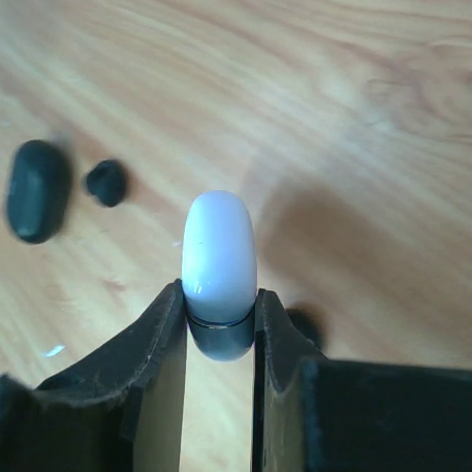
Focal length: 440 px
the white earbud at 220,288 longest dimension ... 5.3 cm
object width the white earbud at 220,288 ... 2.2 cm
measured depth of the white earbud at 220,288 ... 12.7 cm
